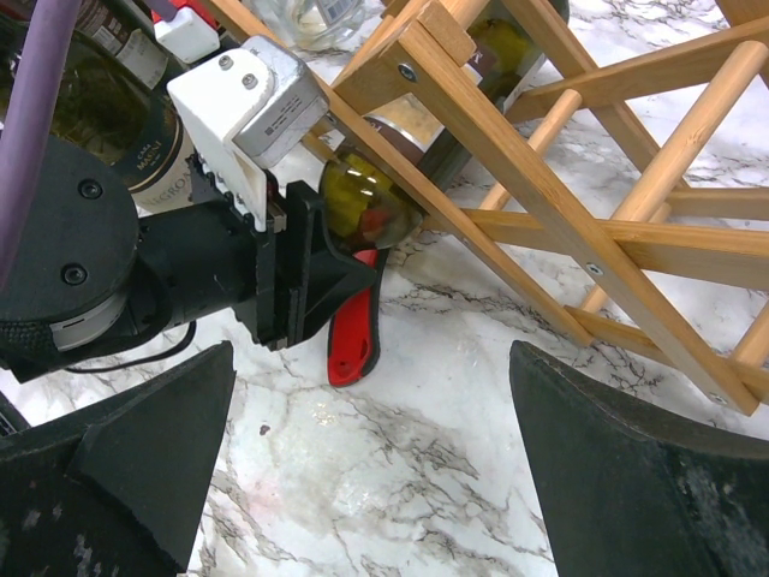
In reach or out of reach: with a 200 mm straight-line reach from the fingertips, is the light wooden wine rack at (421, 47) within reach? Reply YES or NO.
YES

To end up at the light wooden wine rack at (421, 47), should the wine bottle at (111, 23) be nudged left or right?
right

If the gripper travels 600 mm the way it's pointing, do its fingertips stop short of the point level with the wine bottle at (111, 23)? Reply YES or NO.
NO

